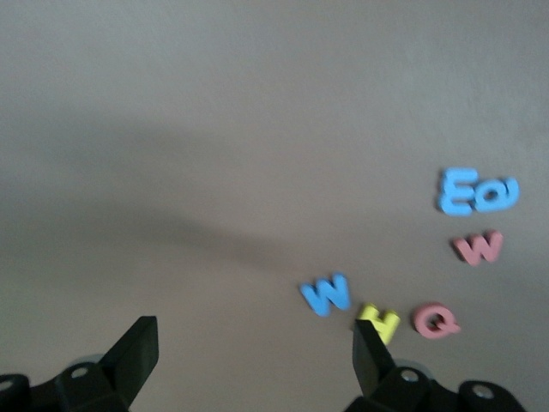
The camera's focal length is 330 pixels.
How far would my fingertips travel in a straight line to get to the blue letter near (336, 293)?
Close to 14.2 centimetres.

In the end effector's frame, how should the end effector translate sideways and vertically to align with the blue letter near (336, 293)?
It's 6.2 centimetres to the right and 2.3 centimetres down in the gripper's frame.

